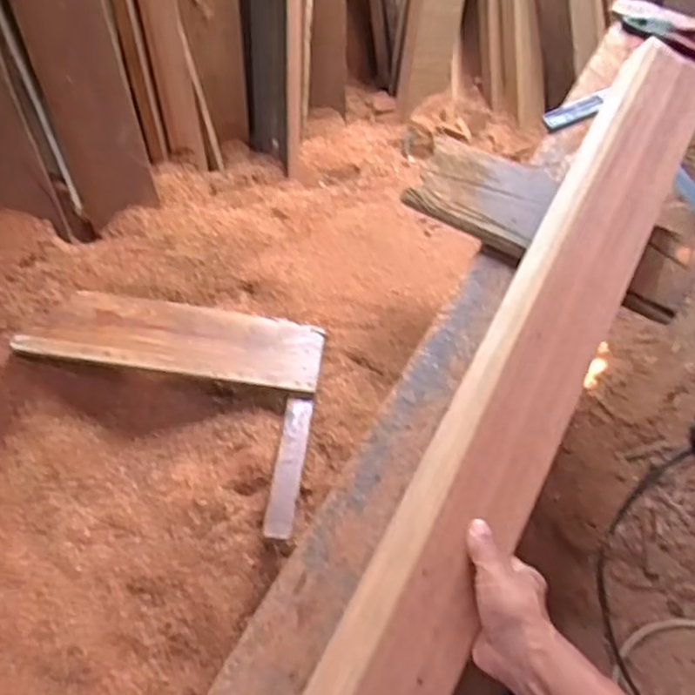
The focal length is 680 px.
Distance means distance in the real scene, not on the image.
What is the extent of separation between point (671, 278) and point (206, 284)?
65.7cm

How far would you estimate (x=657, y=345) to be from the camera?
144.2 centimetres

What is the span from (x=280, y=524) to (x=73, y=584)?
10.25 inches

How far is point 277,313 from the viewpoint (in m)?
1.014

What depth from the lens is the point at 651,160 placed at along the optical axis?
81.1cm

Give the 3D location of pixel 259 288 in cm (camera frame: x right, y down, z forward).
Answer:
(-13.6, -9.1, 105.5)

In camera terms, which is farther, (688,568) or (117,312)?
(688,568)

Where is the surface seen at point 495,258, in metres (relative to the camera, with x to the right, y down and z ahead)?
(0.197, -0.119, 0.901)

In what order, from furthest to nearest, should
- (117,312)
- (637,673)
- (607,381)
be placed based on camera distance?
(607,381) → (637,673) → (117,312)

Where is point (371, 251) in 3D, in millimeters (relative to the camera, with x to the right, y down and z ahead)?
(41, -166, 1171)

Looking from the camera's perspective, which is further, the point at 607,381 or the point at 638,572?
the point at 607,381

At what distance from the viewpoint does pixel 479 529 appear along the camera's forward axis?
24.97 inches

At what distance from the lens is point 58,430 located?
882mm

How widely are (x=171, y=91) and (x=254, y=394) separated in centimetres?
50.4

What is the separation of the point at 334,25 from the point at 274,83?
0.158m

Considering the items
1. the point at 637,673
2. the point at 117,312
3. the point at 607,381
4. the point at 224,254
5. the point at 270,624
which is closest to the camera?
the point at 270,624

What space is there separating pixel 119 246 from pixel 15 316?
18.1 centimetres

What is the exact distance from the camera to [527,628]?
0.548 metres

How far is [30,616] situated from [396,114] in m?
1.130

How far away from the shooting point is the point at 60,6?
2.756 ft

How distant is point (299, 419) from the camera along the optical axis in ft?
2.834

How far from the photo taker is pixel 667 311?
829 millimetres

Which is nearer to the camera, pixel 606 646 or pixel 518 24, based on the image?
pixel 606 646
